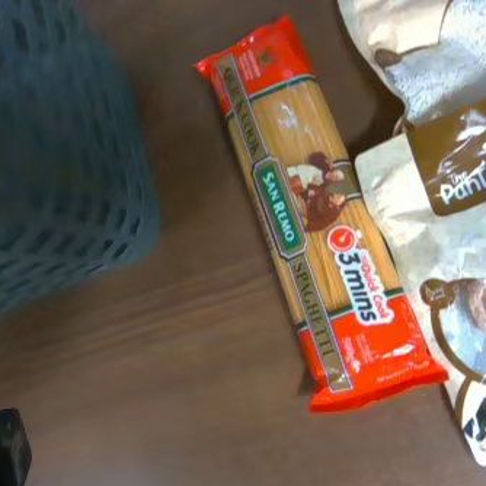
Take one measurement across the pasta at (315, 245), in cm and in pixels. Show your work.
Real size ≈ 29.8 cm
Edge pixels: (231, 47), (380, 398)
Size in pixels = sqrt((380 - 231)^2 + (398 - 47)^2) = 381 px
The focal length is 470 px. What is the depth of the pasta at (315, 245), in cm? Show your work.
Distance = focal length * real size / size in pixels = 470 * 29.8 / 381 = 36.8 cm
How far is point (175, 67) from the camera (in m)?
0.449
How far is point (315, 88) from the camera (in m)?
0.374
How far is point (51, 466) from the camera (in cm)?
44.3
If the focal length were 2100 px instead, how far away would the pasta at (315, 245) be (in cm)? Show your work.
Distance = focal length * real size / size in pixels = 2100 * 29.8 / 381 = 164.3 cm
